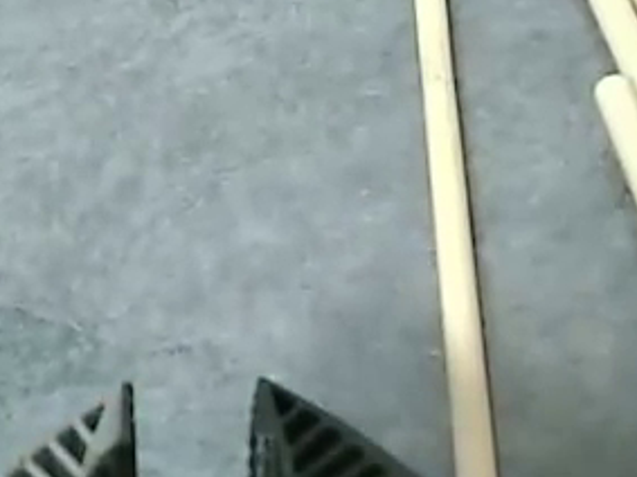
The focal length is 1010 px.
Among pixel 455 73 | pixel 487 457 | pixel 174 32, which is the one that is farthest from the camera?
pixel 174 32

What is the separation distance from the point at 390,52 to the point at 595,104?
38mm

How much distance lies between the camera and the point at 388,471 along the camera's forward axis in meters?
0.112

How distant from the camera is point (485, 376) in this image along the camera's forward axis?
15.9cm

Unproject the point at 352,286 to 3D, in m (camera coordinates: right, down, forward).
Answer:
(0.006, 0.008, 0.173)

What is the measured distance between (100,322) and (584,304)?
8.4cm

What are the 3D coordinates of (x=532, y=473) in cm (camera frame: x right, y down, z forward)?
(3.1, 3.4, 15.2)

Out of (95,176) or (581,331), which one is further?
(95,176)

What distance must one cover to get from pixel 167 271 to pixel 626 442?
0.083 m

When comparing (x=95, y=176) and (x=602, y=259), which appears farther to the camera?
(x=95, y=176)

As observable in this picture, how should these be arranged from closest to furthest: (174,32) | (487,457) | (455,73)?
(487,457), (455,73), (174,32)

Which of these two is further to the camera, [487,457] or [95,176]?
[95,176]

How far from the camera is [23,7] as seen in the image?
0.226 m

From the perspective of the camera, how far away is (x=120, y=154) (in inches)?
7.86

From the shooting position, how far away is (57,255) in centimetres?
19.4

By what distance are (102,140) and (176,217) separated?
0.088 ft

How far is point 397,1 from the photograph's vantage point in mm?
195

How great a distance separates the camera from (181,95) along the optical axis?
0.201 metres

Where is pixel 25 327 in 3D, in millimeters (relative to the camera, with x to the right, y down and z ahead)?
(-56, 17, 189)

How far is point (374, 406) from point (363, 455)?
4.8 cm

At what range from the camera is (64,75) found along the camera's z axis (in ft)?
0.699

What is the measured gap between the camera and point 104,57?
8.33 inches
